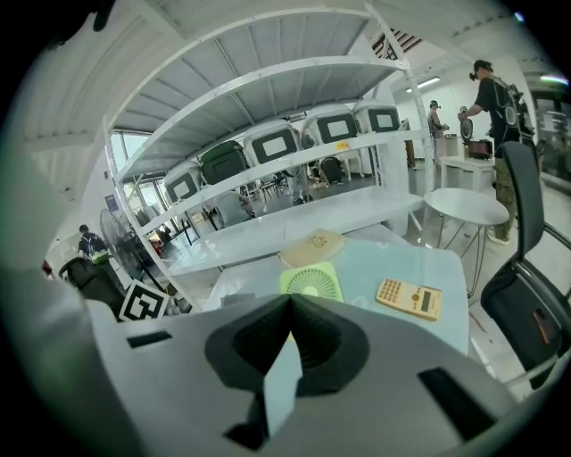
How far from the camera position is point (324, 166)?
118.73 inches

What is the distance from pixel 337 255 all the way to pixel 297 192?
2.400 m

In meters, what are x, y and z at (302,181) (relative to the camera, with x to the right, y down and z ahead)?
(0.247, -0.901, 2.595)

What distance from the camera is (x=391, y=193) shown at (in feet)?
2.977

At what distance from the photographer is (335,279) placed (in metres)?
0.281

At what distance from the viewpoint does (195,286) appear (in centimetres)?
162.6

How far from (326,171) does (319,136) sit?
8.650 feet

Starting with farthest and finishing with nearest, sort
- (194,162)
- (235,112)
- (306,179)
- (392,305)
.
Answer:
(306,179) > (194,162) > (235,112) > (392,305)

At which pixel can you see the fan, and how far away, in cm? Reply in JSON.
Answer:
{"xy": [312, 281], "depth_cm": 29.0}

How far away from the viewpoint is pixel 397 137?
19.68 inches

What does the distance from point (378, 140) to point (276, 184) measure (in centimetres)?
389.7

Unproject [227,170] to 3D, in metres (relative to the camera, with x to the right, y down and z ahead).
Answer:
(-0.383, -0.347, 0.743)

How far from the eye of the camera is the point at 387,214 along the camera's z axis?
0.678 metres

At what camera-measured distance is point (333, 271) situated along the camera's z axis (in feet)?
0.953

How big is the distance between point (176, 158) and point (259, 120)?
2.596ft

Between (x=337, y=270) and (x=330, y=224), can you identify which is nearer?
(x=337, y=270)

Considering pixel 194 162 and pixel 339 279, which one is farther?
pixel 194 162

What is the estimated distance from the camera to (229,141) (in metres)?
0.709
